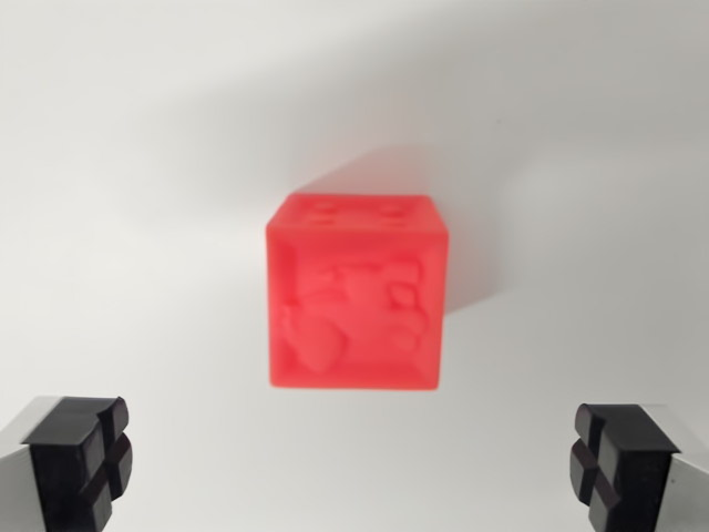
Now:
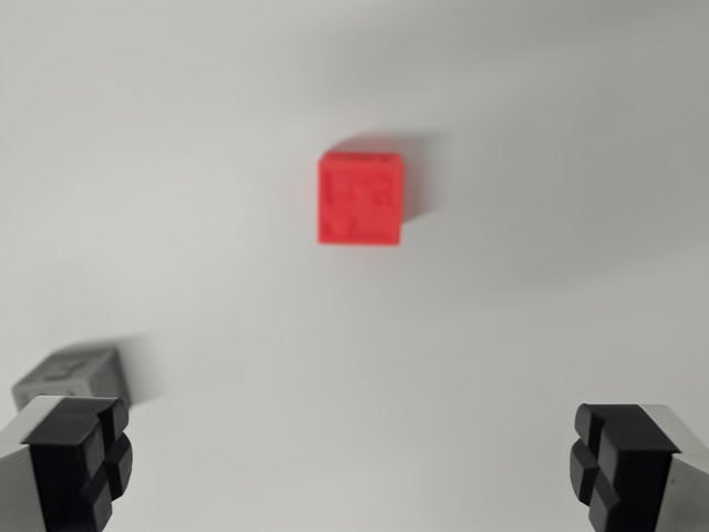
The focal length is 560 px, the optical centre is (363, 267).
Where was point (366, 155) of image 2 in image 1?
[367, 201]
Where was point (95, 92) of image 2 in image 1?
out of view
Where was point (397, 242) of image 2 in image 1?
[433, 385]
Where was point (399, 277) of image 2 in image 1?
[429, 411]
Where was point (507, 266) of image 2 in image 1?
[626, 391]
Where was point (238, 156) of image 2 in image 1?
[129, 204]
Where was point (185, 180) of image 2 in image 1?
[33, 247]
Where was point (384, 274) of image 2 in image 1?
[404, 405]
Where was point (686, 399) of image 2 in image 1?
out of view
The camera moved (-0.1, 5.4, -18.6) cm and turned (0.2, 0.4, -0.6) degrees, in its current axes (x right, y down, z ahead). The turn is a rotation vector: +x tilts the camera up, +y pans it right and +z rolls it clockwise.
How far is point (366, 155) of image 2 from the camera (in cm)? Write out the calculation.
Same point in image 1: (367, 201)
Lens distortion: small
With the camera's turn undone = (367, 201) rotated by (-0.2, -0.4, 0.6) degrees = (364, 203)
Disparity in y = 203 - 155 = 48 px
Pixels from centre = 203 - 267 = -64 px
Depth = (focal length * move down - pixels from centre * move ahead) / disparity = (560 * 5.4 - (-64) * (-18.6)) / 48 = (3024 - 1190.4) / 48 = 1833.6 / 48 = 38.2 cm
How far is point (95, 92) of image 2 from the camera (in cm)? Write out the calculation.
Same point in image 1: out of view, so can't triangulate
Depth by eye: about 38.7 cm
